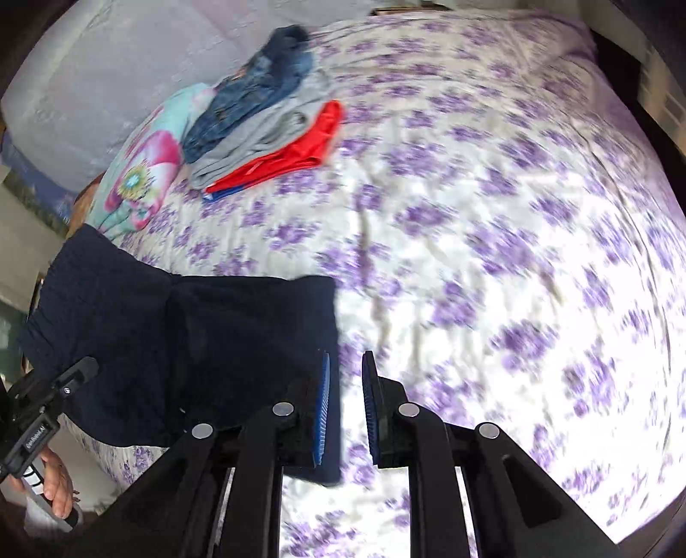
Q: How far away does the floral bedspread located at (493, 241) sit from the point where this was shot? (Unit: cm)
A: 22.7 cm
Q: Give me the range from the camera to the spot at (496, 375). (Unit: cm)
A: 18.6 cm
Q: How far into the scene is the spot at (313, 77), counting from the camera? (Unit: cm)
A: 29.1 cm
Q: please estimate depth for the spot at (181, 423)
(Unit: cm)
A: 24.5 cm
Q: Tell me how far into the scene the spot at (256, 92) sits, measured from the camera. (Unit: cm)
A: 25.3 cm
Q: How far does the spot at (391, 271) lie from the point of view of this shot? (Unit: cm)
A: 25.1 cm
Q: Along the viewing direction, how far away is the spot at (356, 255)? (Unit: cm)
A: 26.9 cm
